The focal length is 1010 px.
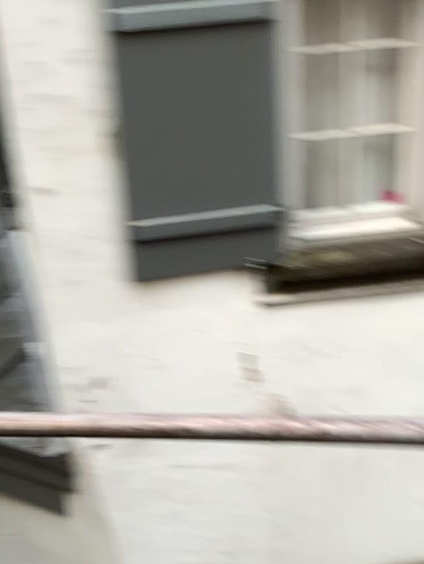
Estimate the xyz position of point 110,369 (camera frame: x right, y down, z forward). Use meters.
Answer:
(-0.44, 0.38, 4.29)

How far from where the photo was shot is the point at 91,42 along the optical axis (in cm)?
383

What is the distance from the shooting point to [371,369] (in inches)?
176

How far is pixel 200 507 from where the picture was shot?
454 centimetres

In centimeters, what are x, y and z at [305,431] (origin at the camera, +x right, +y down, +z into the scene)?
(10, 16, 107)

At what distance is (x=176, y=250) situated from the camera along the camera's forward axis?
4.13 meters

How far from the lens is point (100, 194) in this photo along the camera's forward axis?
4.02m

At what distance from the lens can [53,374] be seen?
434 cm

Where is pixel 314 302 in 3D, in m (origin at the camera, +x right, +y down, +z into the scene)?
(0.44, 0.09, 4.33)

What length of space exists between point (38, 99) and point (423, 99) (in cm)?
160

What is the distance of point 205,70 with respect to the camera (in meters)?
3.92

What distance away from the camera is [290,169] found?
4.36 m

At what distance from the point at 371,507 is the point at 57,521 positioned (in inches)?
59.1

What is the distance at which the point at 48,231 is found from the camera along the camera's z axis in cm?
412
